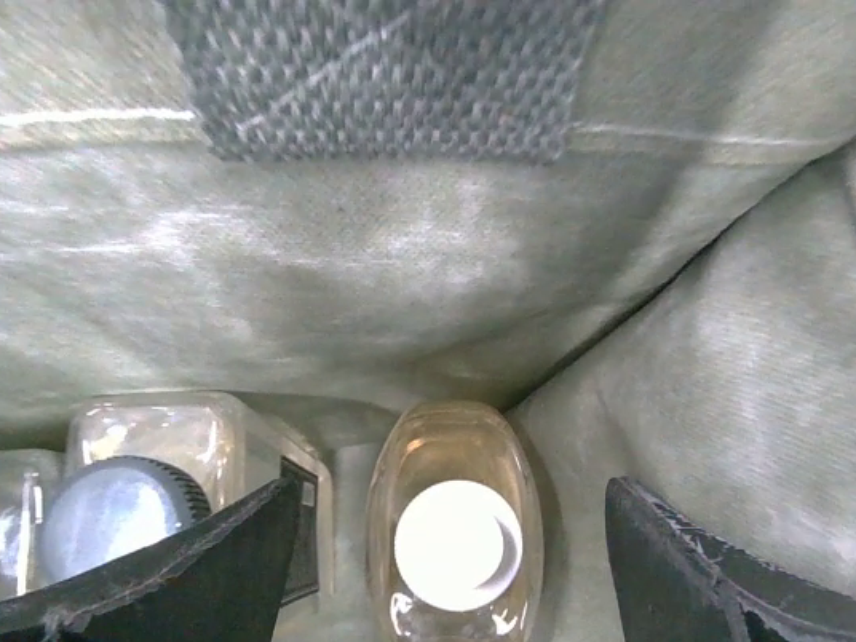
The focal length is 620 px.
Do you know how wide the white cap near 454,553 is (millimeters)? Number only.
31

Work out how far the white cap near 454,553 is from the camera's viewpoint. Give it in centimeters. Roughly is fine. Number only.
15

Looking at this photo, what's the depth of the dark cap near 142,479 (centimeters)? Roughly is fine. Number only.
14

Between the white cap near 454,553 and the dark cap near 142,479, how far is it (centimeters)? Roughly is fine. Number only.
7

